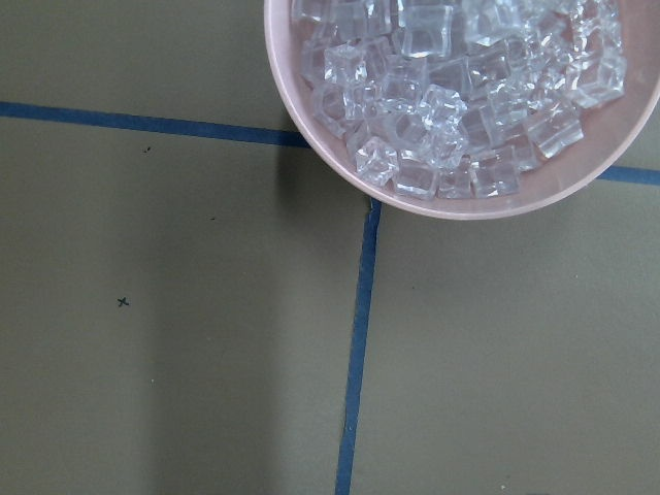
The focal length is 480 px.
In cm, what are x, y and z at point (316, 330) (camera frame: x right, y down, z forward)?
(-1.1, 6.0, 33.5)

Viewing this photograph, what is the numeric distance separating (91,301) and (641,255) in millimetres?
388

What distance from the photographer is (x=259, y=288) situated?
1.097 feet

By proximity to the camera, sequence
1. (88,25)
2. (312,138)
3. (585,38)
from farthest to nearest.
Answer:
(88,25)
(585,38)
(312,138)

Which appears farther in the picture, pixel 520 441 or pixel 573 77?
pixel 520 441

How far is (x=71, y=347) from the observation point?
0.336 m

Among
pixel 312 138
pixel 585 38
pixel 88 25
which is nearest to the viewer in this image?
pixel 312 138

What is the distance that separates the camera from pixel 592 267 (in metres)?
0.334

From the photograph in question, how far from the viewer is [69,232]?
333mm

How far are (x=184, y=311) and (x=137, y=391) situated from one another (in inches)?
2.59

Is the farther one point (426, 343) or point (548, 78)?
point (426, 343)

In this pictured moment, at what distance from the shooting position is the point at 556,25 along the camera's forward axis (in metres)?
0.266

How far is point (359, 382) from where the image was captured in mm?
337

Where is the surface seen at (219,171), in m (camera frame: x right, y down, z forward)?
(-0.078, -0.052, 0.331)

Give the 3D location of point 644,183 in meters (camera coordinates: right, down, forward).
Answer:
(0.218, -0.044, 0.332)

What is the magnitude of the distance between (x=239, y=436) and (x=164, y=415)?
0.182 ft

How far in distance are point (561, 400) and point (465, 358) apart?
7.5 centimetres

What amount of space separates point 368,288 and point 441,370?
0.256 feet

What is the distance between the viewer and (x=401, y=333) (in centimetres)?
33.5

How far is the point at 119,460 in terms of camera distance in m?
0.339

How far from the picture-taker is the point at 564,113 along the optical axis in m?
0.267

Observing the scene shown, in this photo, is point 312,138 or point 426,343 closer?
point 312,138

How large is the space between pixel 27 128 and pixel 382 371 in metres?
0.300
